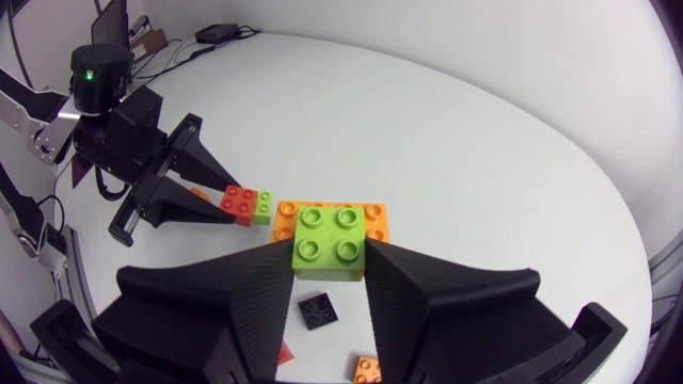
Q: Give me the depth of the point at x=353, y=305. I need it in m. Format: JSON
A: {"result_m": 0.233}
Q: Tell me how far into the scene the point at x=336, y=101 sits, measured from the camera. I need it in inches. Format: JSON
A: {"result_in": 18.0}
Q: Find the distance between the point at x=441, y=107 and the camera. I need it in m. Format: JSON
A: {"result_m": 0.436}
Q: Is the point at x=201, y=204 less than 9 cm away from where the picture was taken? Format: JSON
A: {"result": false}
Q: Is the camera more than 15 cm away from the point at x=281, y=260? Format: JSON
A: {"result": false}
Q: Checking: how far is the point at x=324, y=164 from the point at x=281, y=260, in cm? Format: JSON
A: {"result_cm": 28.0}
